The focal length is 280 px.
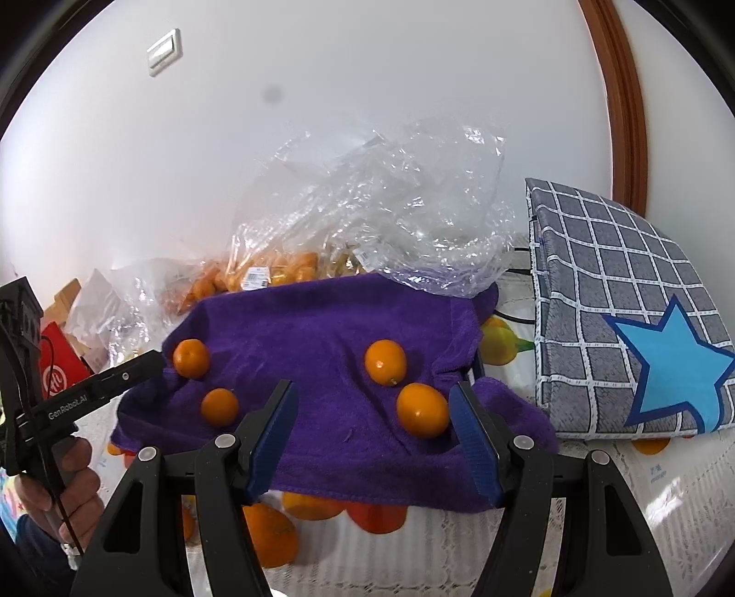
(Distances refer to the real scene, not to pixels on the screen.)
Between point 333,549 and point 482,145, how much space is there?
1.063 ft

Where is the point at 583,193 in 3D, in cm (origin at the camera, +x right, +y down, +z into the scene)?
(28.2, -16.0, 27.6)

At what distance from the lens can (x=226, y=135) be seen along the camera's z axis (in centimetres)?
36.9

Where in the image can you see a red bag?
[55,368]

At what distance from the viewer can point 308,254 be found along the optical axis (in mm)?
391

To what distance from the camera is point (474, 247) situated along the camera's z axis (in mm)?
267

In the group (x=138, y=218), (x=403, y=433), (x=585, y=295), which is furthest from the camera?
(x=138, y=218)

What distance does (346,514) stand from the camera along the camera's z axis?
13.9 cm

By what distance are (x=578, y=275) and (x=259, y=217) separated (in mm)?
434

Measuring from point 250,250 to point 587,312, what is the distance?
1.471ft

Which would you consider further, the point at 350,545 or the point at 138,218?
the point at 138,218

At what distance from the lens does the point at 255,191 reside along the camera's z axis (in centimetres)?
37.4

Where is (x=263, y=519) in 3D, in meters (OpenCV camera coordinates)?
(-0.058, 0.110, 0.112)

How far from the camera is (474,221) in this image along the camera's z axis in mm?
262

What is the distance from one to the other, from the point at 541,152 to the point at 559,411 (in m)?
0.42

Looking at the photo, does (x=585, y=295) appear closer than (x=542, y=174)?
Yes

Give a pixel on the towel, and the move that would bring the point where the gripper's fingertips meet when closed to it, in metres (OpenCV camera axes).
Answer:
[299, 331], offset (-0.081, -0.016, 0.167)

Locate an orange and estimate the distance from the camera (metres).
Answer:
[423, 409], 0.161 metres

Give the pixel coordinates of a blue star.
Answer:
(643, 331)

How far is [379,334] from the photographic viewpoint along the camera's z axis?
265mm

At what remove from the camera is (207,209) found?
448mm
